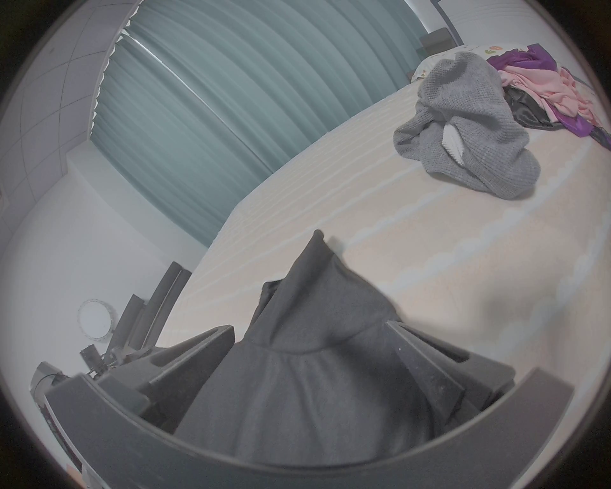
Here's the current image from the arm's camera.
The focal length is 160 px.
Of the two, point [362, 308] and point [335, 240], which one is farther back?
point [335, 240]
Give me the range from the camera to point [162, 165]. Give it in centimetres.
~134.5 centimetres
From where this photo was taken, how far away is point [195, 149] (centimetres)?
~126.4 centimetres
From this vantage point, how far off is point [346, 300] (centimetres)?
~14.3 centimetres
